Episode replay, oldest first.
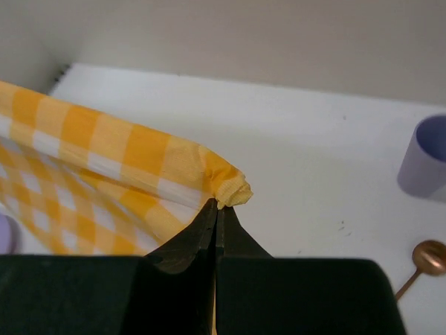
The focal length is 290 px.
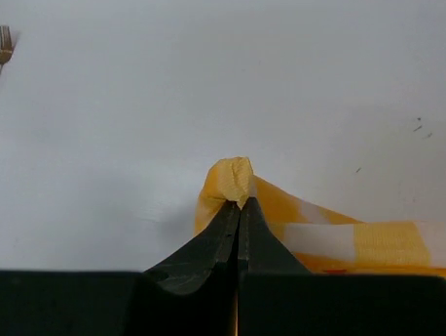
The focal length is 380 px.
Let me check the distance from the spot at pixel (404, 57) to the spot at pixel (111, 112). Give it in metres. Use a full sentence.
The distance separating the spot at pixel (404, 57) and the spot at pixel (111, 112) is roughly 0.40 metres.

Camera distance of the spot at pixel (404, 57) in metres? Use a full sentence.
The distance from the camera to the spot at pixel (404, 57) is 0.43 metres.

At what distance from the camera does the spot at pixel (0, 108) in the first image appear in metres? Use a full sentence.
From the lens, the spot at pixel (0, 108) in the first image is about 0.21 metres away.

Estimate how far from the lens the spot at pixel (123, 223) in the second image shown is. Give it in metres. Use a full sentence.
Relative to the camera, the spot at pixel (123, 223) in the second image shown sits at a depth of 0.50 metres.

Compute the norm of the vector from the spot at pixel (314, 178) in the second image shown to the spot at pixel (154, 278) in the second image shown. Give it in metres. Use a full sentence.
The 3D distance between the spot at pixel (314, 178) in the second image shown and the spot at pixel (154, 278) in the second image shown comes to 0.38 metres.

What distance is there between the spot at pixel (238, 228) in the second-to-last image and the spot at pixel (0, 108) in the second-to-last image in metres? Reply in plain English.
Straight-line distance, the spot at pixel (238, 228) in the second-to-last image to the spot at pixel (0, 108) in the second-to-last image: 0.20 metres.

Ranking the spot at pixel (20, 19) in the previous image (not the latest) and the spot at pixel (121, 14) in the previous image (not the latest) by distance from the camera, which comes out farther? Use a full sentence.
Looking at the spot at pixel (20, 19) in the previous image (not the latest) and the spot at pixel (121, 14) in the previous image (not the latest), the one further back is the spot at pixel (20, 19) in the previous image (not the latest).

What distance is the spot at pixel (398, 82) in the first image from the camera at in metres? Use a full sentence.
The spot at pixel (398, 82) in the first image appears at a camera distance of 0.54 metres.

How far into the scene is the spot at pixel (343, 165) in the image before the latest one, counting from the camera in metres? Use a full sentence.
The depth of the spot at pixel (343, 165) in the image before the latest one is 0.53 metres.

